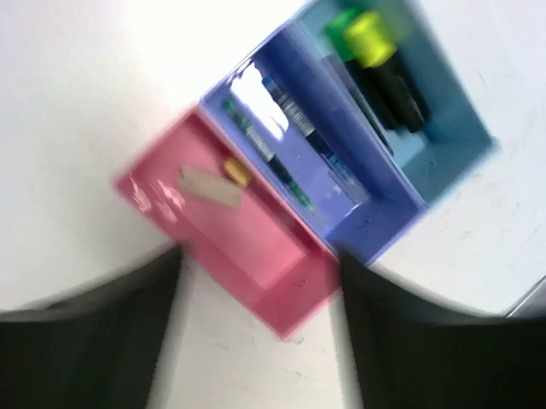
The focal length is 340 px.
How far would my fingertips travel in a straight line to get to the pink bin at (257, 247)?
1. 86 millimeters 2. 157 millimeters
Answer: 2
